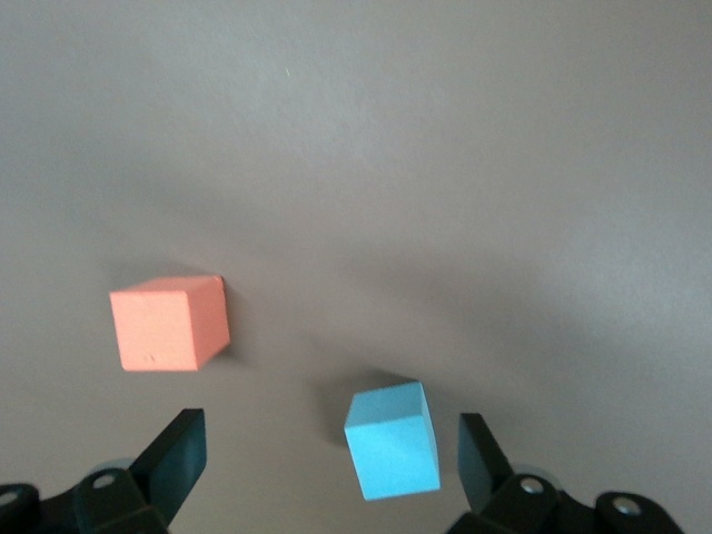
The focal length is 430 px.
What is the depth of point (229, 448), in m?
0.396
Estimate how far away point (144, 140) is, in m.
0.348
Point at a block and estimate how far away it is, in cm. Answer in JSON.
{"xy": [169, 319], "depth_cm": 31.1}
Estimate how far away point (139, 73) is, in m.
0.338
